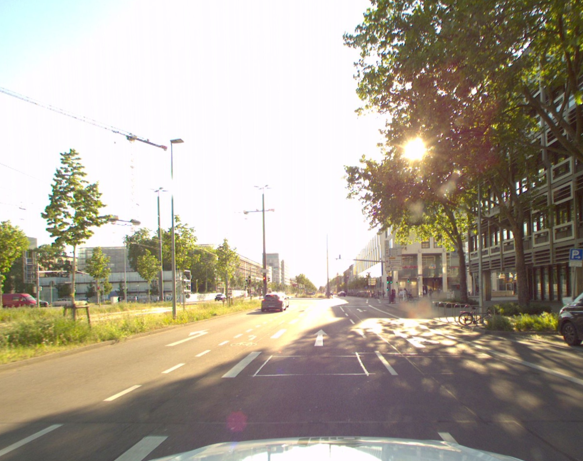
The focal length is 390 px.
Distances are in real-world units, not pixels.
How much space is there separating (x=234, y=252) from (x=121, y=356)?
23.9 meters

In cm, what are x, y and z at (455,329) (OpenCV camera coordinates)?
(697, 414, 1553)

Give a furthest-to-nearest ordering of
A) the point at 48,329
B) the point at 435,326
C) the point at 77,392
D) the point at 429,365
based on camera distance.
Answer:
1. the point at 435,326
2. the point at 48,329
3. the point at 429,365
4. the point at 77,392

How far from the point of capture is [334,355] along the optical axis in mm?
9162

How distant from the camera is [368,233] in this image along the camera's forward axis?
25.0 meters

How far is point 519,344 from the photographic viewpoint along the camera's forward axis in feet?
35.6

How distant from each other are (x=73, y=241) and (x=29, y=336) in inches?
132

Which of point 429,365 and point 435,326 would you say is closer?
point 429,365

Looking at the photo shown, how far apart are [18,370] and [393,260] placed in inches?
1689

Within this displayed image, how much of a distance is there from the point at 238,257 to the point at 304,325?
52.6 ft

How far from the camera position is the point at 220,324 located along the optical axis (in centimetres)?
1915

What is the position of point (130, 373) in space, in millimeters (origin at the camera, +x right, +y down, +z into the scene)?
(-3141, 2776, 7590)

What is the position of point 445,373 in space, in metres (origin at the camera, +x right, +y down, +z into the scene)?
(2.93, 2.66, 6.82)

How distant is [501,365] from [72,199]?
1389 centimetres

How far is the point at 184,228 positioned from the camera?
22.9m

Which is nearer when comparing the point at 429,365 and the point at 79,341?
the point at 429,365

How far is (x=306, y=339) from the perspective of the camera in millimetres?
12471

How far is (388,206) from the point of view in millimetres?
26652

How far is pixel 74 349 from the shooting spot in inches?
393

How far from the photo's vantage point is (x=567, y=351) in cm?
935

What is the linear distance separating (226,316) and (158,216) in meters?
29.2

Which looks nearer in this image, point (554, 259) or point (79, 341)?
point (79, 341)

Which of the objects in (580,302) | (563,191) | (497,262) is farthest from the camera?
(497,262)
